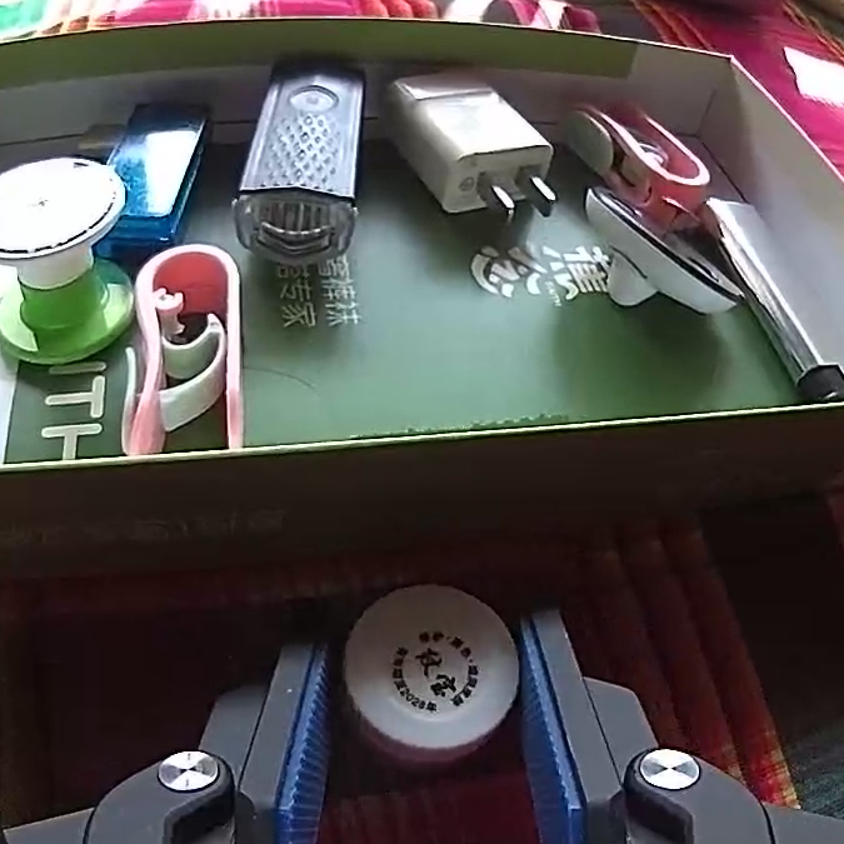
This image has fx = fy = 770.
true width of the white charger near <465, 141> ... 4 cm
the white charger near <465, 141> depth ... 19 cm
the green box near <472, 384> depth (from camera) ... 17 cm
